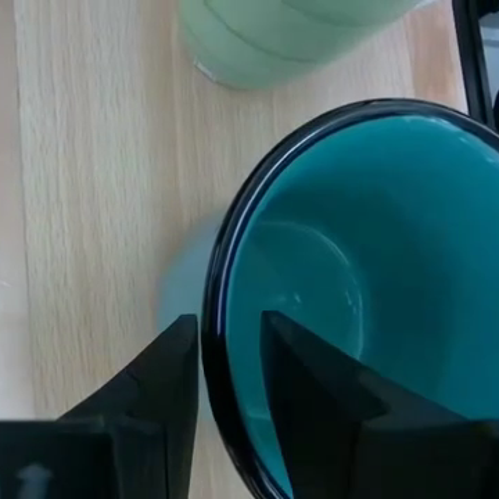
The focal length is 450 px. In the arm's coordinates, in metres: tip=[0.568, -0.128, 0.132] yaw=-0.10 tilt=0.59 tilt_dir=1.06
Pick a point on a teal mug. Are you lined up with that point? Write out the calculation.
Teal mug: pixel (395, 236)
Going straight down, the gripper lands at: (147, 335)
Error right in the picture: about 0.072 m
Error up in the picture: about 0.033 m
Picture right, in the arm's axes = (cos(yaw), sin(yaw)) = (cos(-0.10), sin(-0.10)) = (0.995, -0.100)
Picture up, in the arm's axes = (-sin(yaw), cos(yaw)) = (0.100, 0.995)
Move = error right * picture right + error up * picture up = 0.072 * (0.995, -0.100) + 0.033 * (0.100, 0.995) = (0.075, 0.026) m
Target = tip + move = (0.568, -0.128) + (0.075, 0.026) = (0.643, -0.102) m
Distance to move = sqrt(0.075^2 + 0.026^2) = 0.079 m
Lined up (within 0.02 m)? 0.079 >= 0.02, so no
